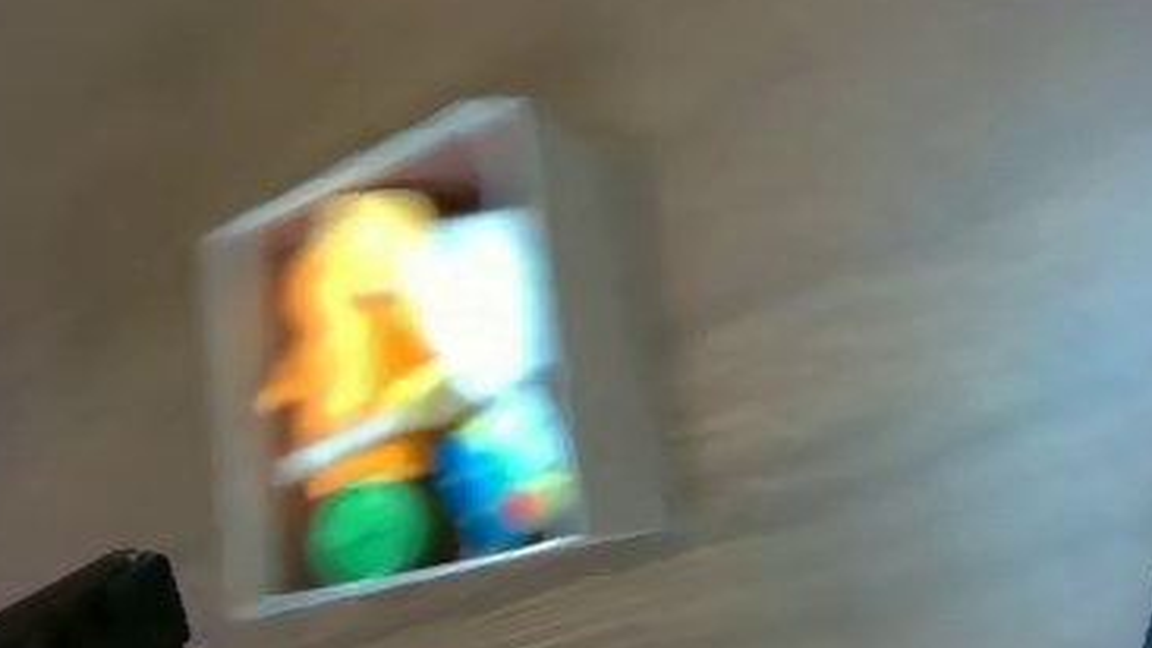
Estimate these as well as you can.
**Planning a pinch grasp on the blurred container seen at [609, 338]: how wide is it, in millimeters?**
My estimate is 222 millimeters.

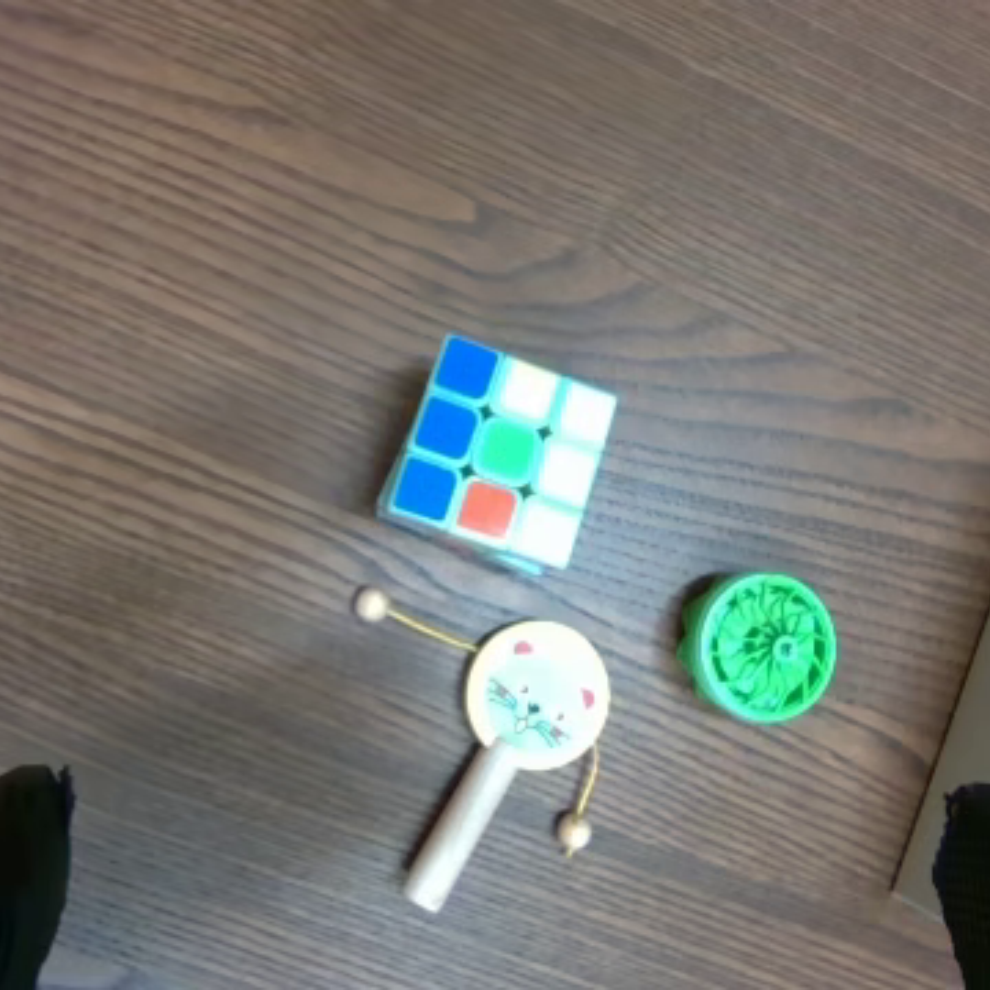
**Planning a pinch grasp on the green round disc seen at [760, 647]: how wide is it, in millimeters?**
My estimate is 56 millimeters.

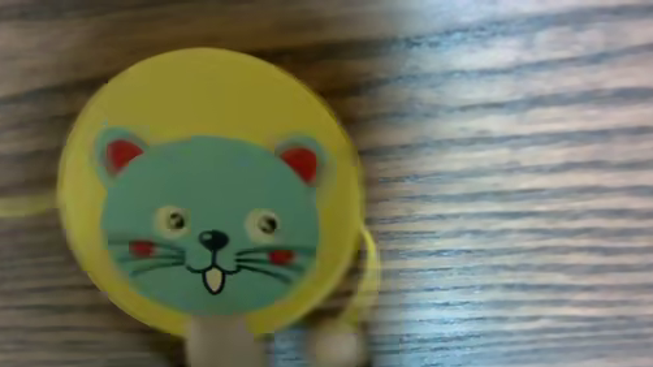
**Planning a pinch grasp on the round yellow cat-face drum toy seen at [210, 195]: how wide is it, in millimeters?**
My estimate is 52 millimeters.

